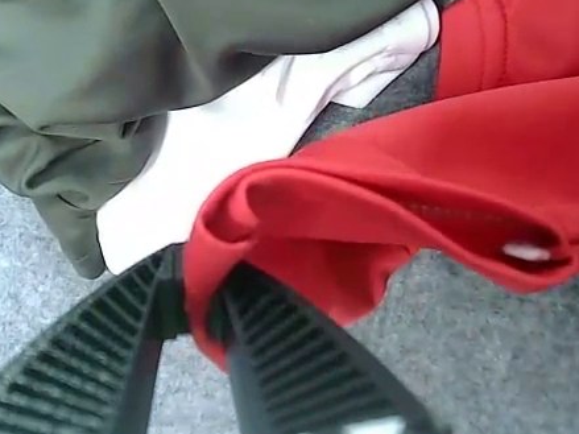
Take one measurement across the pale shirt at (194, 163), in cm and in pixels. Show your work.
Physical size ≈ 13.5 cm
Edge pixels: (99, 235), (368, 33)
Size in the image = sqrt((368 - 99)^2 + (235 - 33)^2) = 336 px
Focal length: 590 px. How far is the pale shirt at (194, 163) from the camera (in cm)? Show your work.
Distance from the camera = focal length * physical size / size in the image = 590 * 13.5 / 336 = 23.7 cm
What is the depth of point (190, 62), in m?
0.206
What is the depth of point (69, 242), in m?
0.250
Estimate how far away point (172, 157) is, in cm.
23.9
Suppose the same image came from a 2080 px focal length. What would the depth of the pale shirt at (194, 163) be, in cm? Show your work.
Distance from the camera = focal length * physical size / size in the image = 2080 * 13.5 / 336 = 83.6 cm
